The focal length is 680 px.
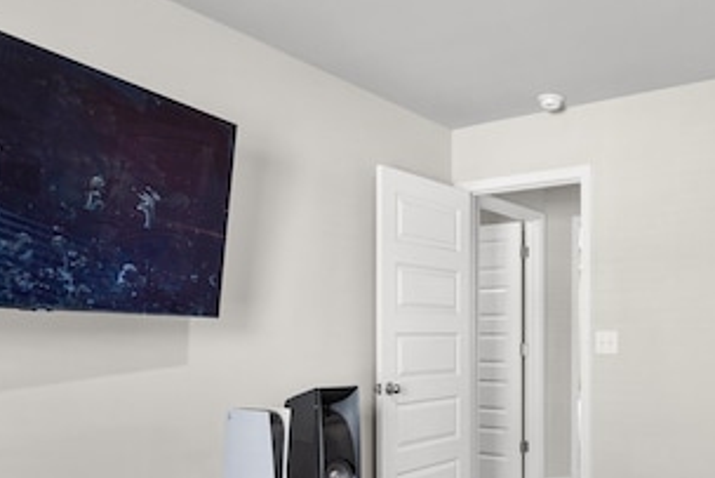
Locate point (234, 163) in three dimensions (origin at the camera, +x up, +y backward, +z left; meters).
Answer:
(0.28, -2.96, 0.46)

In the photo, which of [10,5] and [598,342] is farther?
[598,342]

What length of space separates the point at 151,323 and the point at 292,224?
31.9 inches

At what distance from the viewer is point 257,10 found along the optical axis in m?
2.98

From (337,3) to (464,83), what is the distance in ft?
3.02

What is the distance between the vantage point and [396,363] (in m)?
3.48

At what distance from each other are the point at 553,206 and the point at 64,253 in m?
3.84

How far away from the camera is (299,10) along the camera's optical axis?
9.66 feet

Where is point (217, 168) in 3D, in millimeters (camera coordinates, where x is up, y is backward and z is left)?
(235, -2700, 472)

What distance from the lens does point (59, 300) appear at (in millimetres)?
2263

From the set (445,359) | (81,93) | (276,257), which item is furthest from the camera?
(445,359)

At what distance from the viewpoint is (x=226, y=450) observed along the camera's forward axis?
101 inches

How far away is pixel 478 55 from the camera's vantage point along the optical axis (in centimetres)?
320

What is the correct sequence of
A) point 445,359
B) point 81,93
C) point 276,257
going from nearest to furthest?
point 81,93 < point 276,257 < point 445,359

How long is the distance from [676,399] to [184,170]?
245 cm

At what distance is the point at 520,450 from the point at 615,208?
7.45ft

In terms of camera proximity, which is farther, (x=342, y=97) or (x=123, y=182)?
(x=342, y=97)

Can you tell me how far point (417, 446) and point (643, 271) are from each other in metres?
1.52

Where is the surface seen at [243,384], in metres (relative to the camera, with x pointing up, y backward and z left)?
(-0.63, -3.02, 0.46)

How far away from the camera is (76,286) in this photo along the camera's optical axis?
7.55ft

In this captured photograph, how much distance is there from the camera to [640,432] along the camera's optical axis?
3.26 metres

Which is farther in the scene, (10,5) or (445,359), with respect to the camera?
(445,359)

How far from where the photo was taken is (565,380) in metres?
5.09
